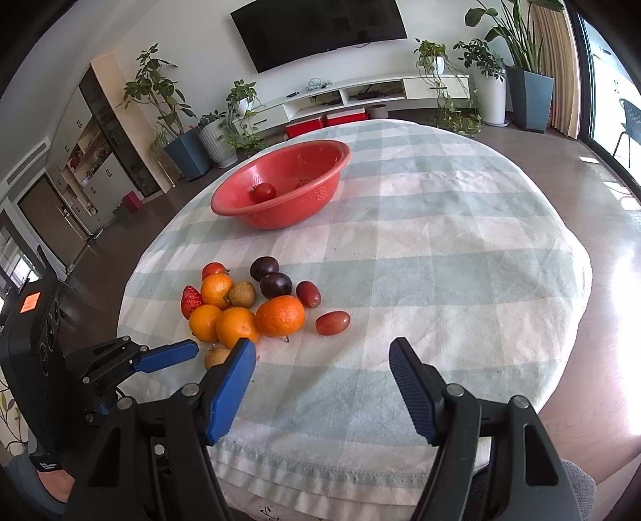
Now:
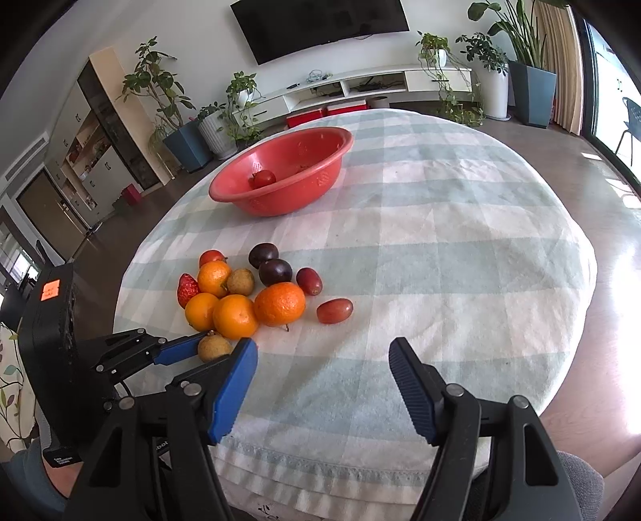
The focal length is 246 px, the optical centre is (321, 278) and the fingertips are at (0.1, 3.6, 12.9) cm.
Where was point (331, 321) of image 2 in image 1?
[329, 333]
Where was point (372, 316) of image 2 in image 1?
[368, 328]
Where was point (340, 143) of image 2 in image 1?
[338, 157]
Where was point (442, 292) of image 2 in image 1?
[435, 304]
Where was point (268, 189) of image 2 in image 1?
[269, 204]
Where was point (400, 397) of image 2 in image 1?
[395, 403]
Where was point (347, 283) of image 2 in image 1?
[344, 296]
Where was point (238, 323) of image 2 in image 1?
[240, 335]
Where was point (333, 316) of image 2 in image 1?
[331, 328]
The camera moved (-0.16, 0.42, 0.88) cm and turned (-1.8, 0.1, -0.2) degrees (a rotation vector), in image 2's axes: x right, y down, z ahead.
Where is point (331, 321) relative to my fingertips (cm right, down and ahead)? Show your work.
In image 1: (329, 333)
Lens distortion: small
Corrected for the turn = (329, 333) rotated by (1.8, -0.1, 0.2) degrees = (328, 325)
Disparity in y = 325 - 321 = 4 px, too small to triangulate
Depth ≈ 17.9 cm
Right of the camera = (x - centre x) × depth / focal length = (331 - 321) × 17.9 / 246 = 0.7 cm
Down from the camera = (y - centre y) × depth / focal length = (321 - 278) × 17.9 / 246 = 3.1 cm
From the fingertips = (right, down, depth) - fingertips = (0.7, 3.1, 17.9) - (0.1, 3.6, 12.9) = (0.6, -0.5, 5.0) cm
If I closed now, would that point be between the fingertips? no
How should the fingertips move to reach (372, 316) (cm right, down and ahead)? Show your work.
In image 1: (368, 328)
Lens distortion: small
Corrected for the turn = (368, 328) rotated by (1.8, -0.1, 0.2) degrees = (367, 320)
Disparity in x = 367 - 372 = -5 px, too small to triangulate
Depth ≈ 17.7 cm
Right of the camera = (x - centre x) × depth / focal length = (372 - 321) × 17.7 / 246 = 3.7 cm
Down from the camera = (y - centre y) × depth / focal length = (316 - 278) × 17.7 / 246 = 2.7 cm
From the fingertips = (right, down, depth) - fingertips = (3.7, 2.7, 17.7) - (0.1, 3.6, 12.9) = (3.6, -0.9, 4.8) cm
If I closed now, would that point be between the fingertips? no
